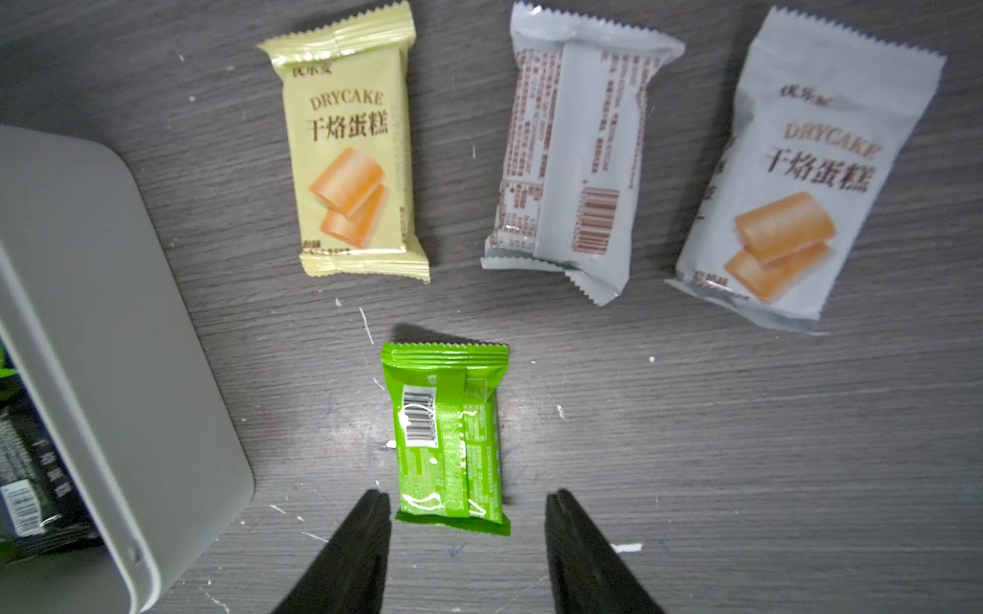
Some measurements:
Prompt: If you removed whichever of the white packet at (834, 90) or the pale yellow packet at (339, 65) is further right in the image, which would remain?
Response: the pale yellow packet

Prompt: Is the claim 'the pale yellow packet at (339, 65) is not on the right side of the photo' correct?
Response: yes

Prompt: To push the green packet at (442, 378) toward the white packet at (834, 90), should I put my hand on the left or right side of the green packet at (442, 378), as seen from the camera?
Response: left

